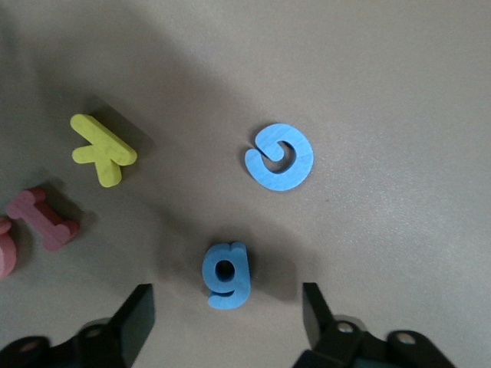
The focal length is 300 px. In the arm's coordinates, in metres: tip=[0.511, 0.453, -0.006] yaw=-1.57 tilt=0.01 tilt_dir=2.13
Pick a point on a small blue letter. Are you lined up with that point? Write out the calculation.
Small blue letter: at (280, 132)
Going straight down, the gripper lands at: (227, 293)
Gap right in the picture ~ 0.028 m
Gap up in the picture ~ 0.086 m
Picture right, in the arm's axes = (cos(yaw), sin(yaw)) = (cos(-1.57), sin(-1.57)) = (0.001, -1.000)
Picture up, in the arm's axes = (-sin(yaw), cos(yaw)) = (1.000, 0.001)
Move = gap right * picture right + gap up * picture up = 0.028 * (0.001, -1.000) + 0.086 * (1.000, 0.001) = (0.086, -0.028) m
Target = tip + move = (0.511, 0.453) + (0.086, -0.028) = (0.597, 0.425) m
Distance to move = sqrt(0.086**2 + (-0.028)**2) = 0.090 m
Lined up (within 0.02 m)? 0.090 >= 0.02, so no
